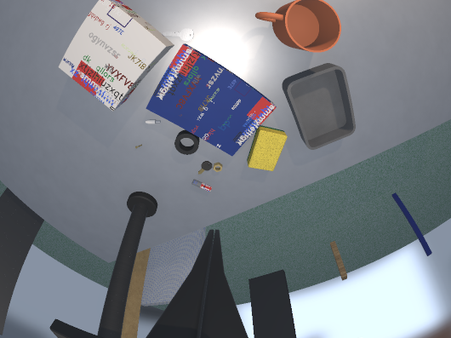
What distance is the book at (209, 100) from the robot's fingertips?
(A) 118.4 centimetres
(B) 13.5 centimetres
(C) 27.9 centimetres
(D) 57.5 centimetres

C

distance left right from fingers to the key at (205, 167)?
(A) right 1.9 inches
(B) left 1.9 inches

B

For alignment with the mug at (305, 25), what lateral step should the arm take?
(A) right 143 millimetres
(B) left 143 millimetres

A

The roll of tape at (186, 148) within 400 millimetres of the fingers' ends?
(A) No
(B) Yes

B

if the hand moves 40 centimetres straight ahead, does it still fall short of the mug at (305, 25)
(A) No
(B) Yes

A

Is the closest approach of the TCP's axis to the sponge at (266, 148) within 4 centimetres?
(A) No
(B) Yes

A

